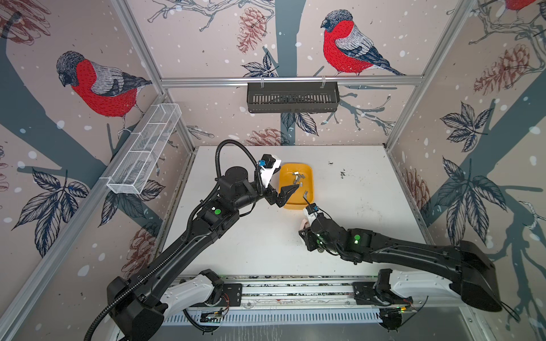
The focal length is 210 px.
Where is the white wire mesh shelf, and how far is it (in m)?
(162, 117), 0.929 m
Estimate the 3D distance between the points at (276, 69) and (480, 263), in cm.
92.5
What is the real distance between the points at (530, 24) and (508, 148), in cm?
31.7
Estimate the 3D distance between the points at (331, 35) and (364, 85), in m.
0.290
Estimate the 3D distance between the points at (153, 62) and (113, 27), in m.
0.168
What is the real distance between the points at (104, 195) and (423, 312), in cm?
111.1
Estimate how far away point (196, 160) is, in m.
1.188
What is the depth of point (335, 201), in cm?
99.8
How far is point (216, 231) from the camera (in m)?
0.493
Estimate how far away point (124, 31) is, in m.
0.763
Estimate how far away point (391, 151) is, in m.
1.261
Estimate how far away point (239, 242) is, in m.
0.876
